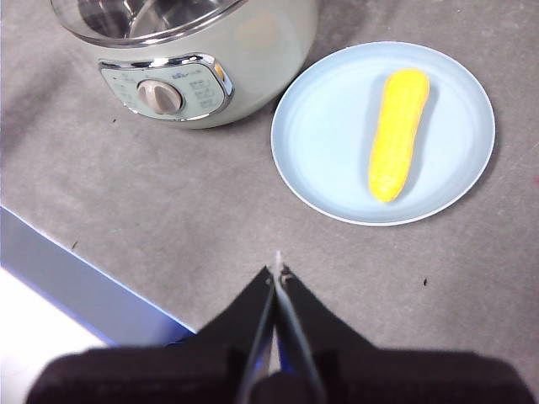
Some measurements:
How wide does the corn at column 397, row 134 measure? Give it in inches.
1.3 in.

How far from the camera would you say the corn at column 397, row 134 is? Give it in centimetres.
33.4 cm.

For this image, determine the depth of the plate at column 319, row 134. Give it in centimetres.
38.7 cm.

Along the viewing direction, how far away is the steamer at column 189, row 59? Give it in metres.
0.318 m.

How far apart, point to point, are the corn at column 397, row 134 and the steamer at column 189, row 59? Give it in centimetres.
18.8 cm.

